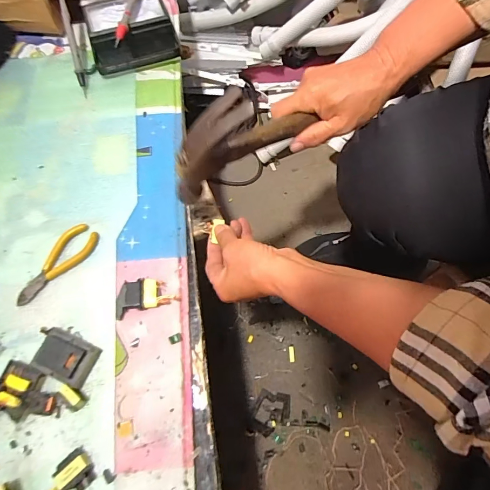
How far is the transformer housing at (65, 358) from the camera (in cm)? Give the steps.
Edge pixels: (40, 330), (98, 358)
True size across the view ≈ 6.4 cm
Size in pixels = sqrt((98 - 40)^2 + (358 - 330)^2) = 64 px
Focal length ≈ 360 px
Depth = focal length * true size / size in pixels = 360 * 6.4 / 64 = 36.0 cm
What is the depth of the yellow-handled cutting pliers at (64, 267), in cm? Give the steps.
Edge pixels: (18, 306), (93, 231)
True size across the view ≈ 11.8 cm
Size in pixels = sqrt((93 - 18)^2 + (306 - 231)^2) = 106 px
Depth = focal length * true size / size in pixels = 360 * 11.8 / 106 = 40.1 cm
